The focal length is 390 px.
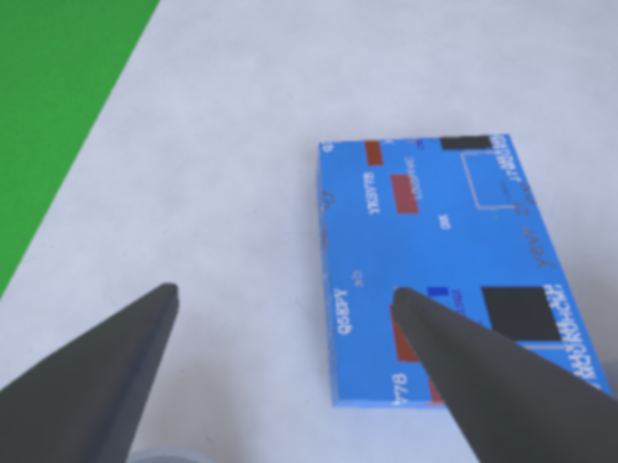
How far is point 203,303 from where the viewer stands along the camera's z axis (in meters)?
0.257

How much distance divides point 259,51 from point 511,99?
0.743 feet

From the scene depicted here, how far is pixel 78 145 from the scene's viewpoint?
149.3cm

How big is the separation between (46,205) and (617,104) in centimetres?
158.9

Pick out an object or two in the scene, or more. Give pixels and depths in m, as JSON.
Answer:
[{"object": "box", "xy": [441, 247], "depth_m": 0.236}]

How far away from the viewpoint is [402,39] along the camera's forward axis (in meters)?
0.388

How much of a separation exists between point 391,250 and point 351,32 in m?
0.262

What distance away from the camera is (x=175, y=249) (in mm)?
275

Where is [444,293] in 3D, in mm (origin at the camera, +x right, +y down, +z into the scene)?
(71, 33, 223)

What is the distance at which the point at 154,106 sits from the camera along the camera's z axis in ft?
1.120

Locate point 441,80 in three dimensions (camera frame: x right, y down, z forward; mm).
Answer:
(113, -134, 362)

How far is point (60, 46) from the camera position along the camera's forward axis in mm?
1787

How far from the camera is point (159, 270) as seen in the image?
266 mm

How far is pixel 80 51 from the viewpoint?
1.769 m
